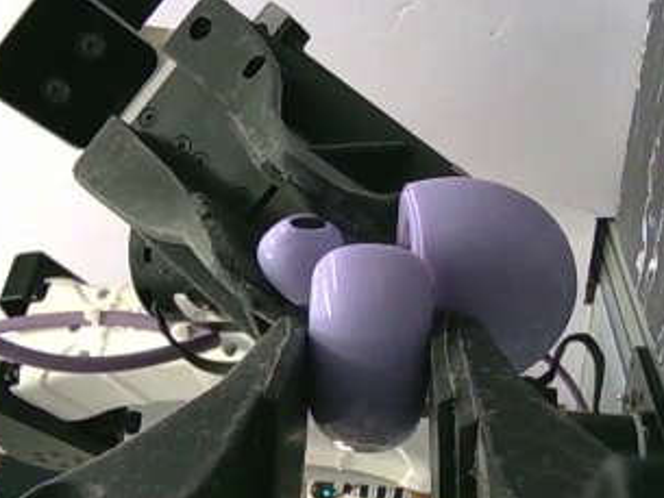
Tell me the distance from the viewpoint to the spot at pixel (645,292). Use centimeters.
62.7 centimeters
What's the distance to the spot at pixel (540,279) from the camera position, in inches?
5.8 inches
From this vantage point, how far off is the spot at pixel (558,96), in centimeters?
74.9 centimeters
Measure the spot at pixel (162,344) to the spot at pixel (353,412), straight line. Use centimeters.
30.0 centimeters
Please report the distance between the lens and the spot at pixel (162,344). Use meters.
0.420 meters
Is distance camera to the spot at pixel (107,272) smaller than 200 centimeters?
yes
